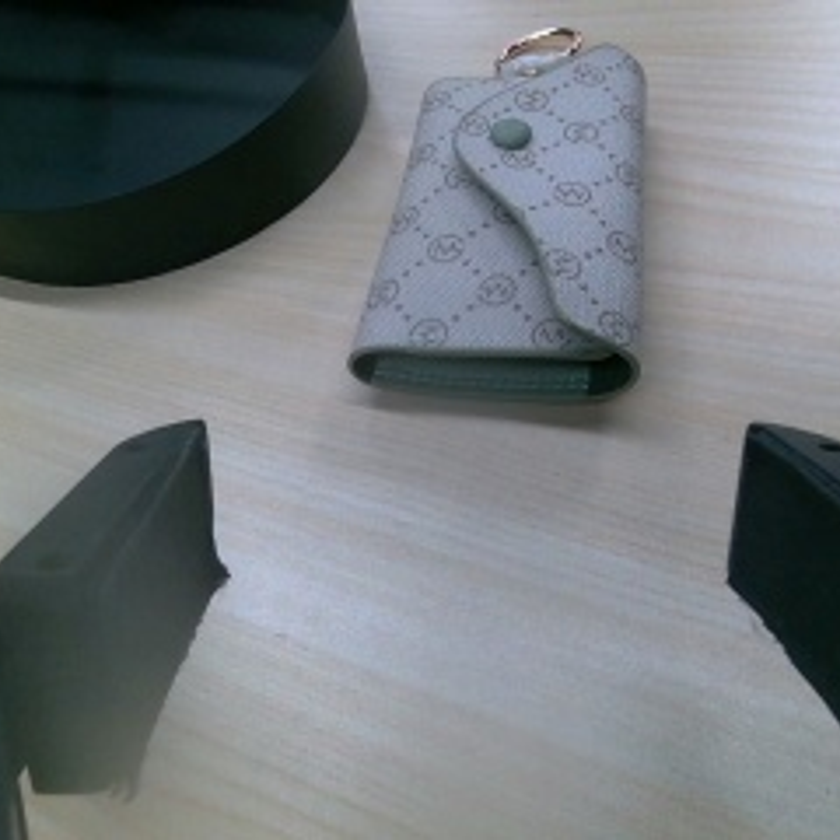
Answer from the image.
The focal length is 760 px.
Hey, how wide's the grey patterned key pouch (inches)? The grey patterned key pouch: about 2.3 inches.
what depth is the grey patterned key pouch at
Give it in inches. Maybe 6.7 inches.
